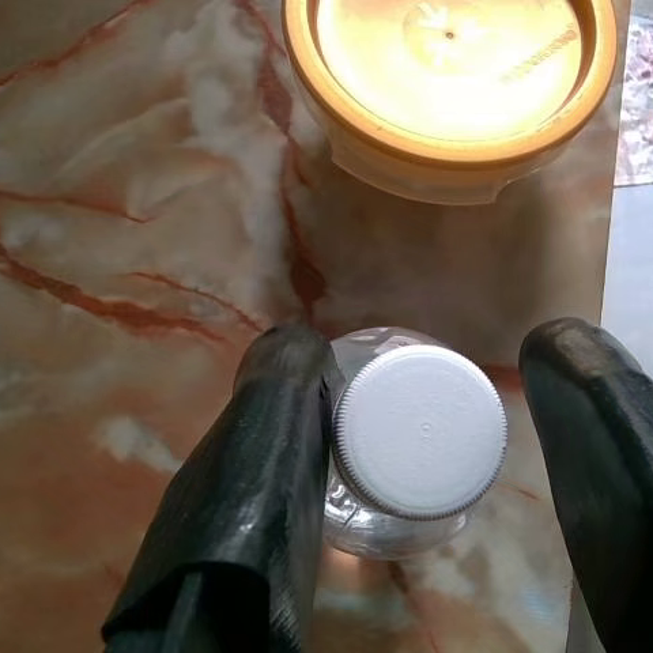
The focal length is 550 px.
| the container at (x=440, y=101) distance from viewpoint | 0.206m |
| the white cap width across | 0.028m |
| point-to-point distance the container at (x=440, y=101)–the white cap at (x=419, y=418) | 0.155m |
